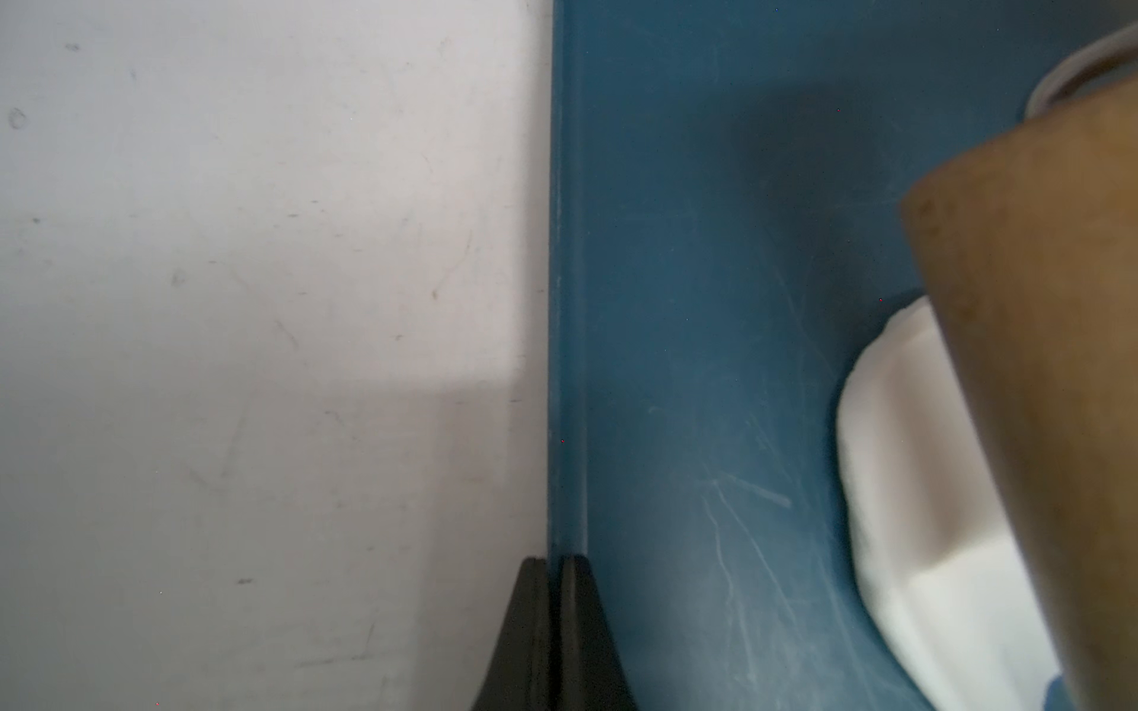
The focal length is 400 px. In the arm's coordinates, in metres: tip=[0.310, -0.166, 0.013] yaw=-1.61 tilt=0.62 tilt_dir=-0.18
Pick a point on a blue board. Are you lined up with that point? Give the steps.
Blue board: at (753, 127)
Where the gripper would land if it went straight down: (562, 573)
Gap right in the image: about 0.053 m
Gap up in the image: about 0.108 m
Image right, in the arm's axes = (cos(yaw), sin(yaw)) = (cos(-1.61), sin(-1.61)) = (-0.039, -0.999)
Image up, in the arm's axes = (-sin(yaw), cos(yaw)) = (0.999, -0.039)
Move = gap right * image right + gap up * image up = 0.053 * (-0.039, -0.999) + 0.108 * (0.999, -0.039) = (0.106, -0.057) m
New position = tip + move = (0.310, -0.166) + (0.106, -0.057) = (0.416, -0.223) m
Length of the move = sqrt(0.106^2 + (-0.057)^2) = 0.120 m
Lined up (within 0.02 m)? 0.120 >= 0.02, so no
